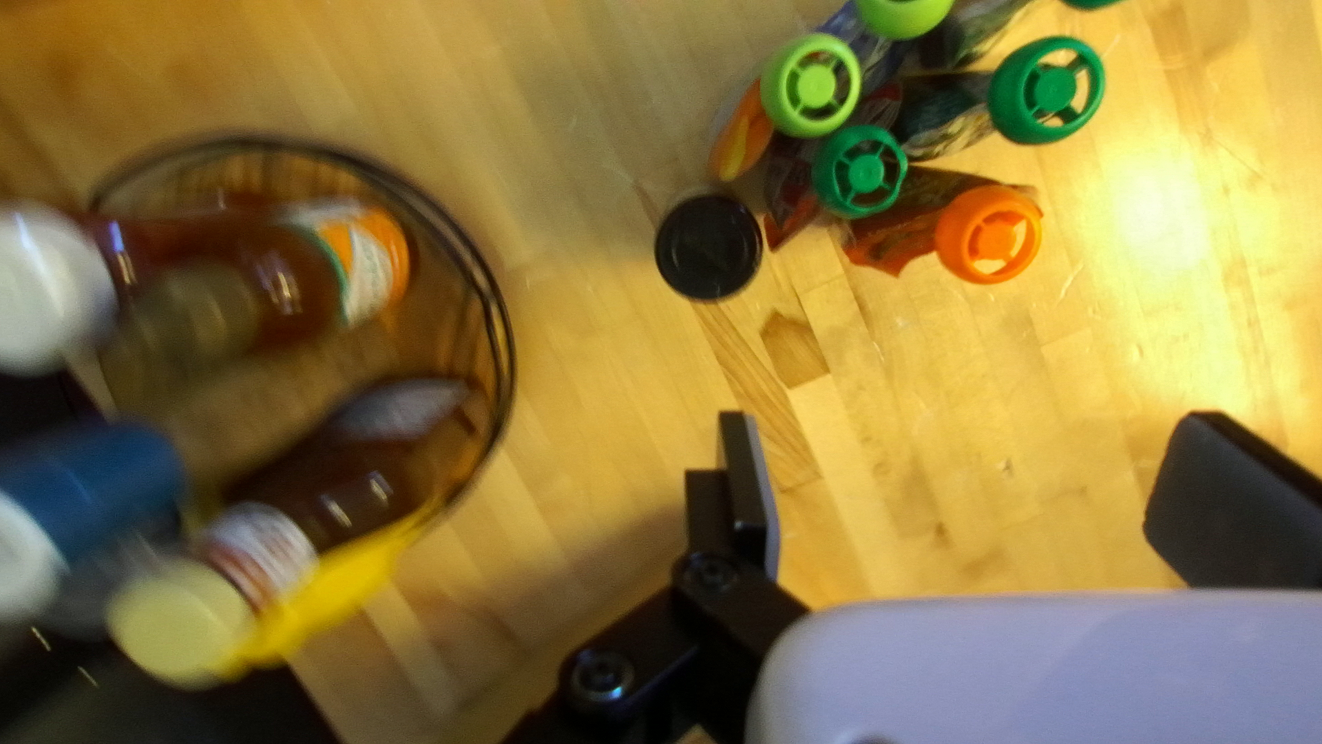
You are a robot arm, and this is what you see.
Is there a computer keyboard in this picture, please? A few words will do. No, there isn't one.
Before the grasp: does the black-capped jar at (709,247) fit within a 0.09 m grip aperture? yes
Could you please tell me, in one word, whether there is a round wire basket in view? Yes
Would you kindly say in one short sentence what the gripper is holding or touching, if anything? The gripper doesn't appear to be holding anything; its jaws are open and empty.
